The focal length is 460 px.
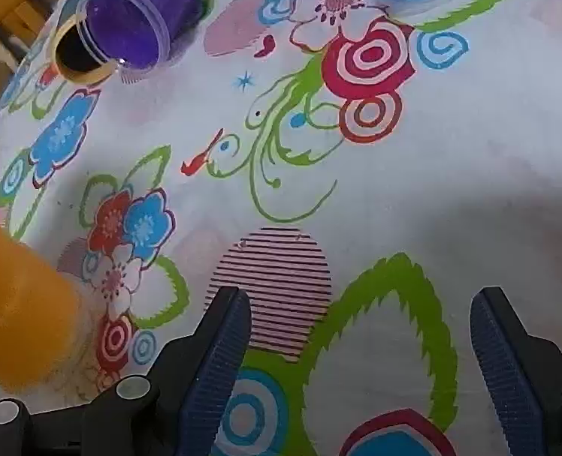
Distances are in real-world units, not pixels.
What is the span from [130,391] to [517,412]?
7.4cm

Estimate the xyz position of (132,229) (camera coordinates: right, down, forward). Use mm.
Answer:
(-81, 2, 243)

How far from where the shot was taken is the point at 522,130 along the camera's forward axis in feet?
0.517

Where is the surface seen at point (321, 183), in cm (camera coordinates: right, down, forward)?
(1.7, -1.9, 19.3)

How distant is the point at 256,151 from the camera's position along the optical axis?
22.1cm

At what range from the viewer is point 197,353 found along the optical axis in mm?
95

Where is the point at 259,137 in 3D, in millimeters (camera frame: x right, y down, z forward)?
(-11, -44, 225)

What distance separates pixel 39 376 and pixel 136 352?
1.92 inches

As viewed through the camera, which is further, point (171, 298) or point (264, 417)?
point (171, 298)

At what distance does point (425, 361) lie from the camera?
142 mm

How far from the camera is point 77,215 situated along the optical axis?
0.905 feet

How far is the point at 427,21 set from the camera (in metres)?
0.206

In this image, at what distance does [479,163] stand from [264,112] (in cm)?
11.4

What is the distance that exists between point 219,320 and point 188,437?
0.034 m

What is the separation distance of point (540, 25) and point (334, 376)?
6.95 inches

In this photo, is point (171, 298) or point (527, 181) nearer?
point (527, 181)

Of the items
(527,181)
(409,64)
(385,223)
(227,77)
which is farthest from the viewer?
(227,77)

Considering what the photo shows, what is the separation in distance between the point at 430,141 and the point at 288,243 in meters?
0.071

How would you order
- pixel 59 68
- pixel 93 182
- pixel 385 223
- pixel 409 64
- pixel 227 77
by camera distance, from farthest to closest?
pixel 59 68, pixel 93 182, pixel 227 77, pixel 409 64, pixel 385 223

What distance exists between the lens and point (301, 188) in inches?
7.79

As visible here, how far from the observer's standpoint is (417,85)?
0.191 metres

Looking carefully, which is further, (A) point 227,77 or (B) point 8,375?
(A) point 227,77

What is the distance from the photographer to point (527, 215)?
144 mm
